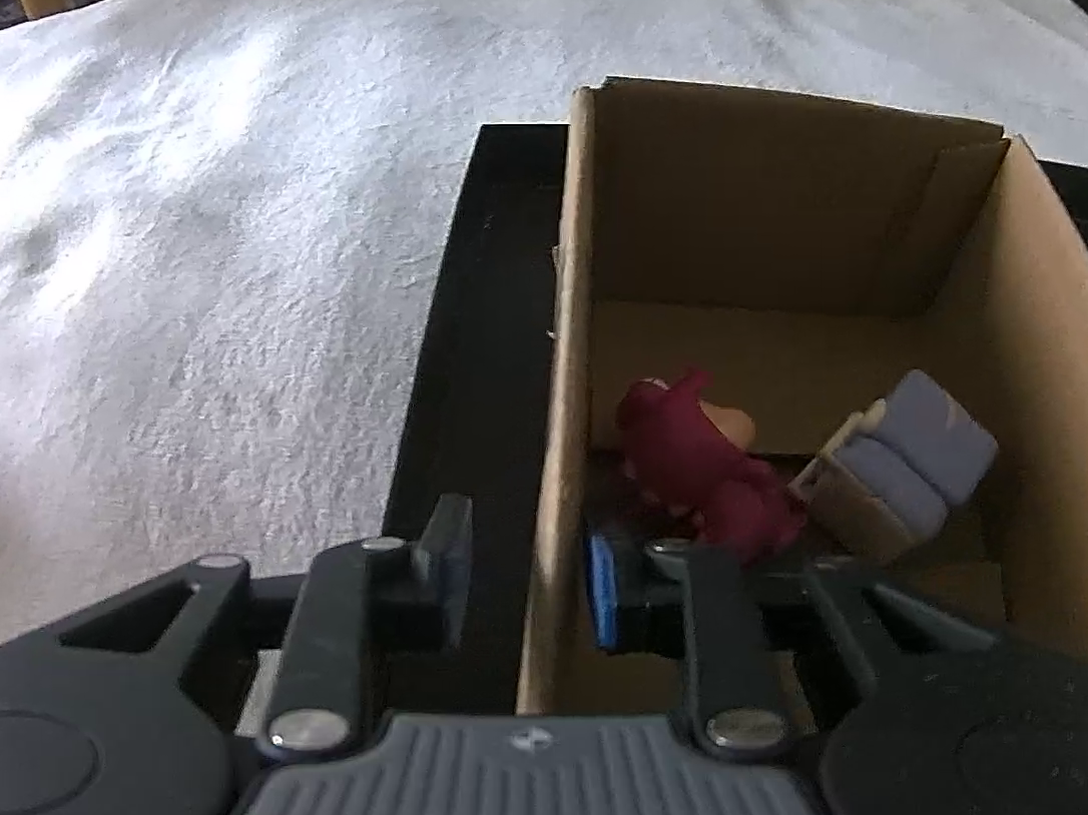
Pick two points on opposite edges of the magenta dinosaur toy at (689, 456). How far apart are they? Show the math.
Actual span ~ 6.1 cm
Edges: (636, 383), (763, 557)
Apparent span = sqrt((763 - 636)**2 + (557 - 383)**2) = 215 px
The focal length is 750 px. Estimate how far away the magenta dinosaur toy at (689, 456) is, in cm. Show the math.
Depth = focal length * actual span / apparent span = 750 * 6.1 / 215 = 21.3 cm
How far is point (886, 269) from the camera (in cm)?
24.4
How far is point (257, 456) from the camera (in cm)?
24.9
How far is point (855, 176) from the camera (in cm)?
21.9
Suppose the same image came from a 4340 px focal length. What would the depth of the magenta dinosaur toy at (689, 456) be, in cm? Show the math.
Depth = focal length * actual span / apparent span = 4340 * 6.1 / 215 = 123.1 cm
